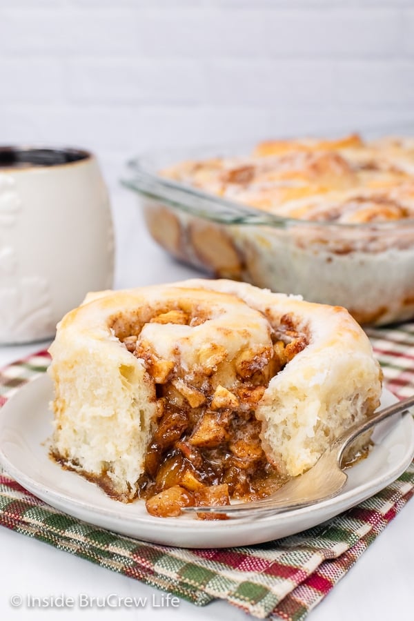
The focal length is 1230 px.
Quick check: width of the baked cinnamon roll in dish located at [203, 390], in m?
Just about 0.107 m.
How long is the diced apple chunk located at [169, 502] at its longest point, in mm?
Around 14 mm, longest side.
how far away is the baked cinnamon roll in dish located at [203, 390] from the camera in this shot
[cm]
40.2 cm, roughly.
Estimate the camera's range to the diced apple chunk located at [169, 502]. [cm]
I'd say 37.4 cm.
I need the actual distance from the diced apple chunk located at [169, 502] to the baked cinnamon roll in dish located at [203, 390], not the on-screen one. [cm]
~4.4 cm
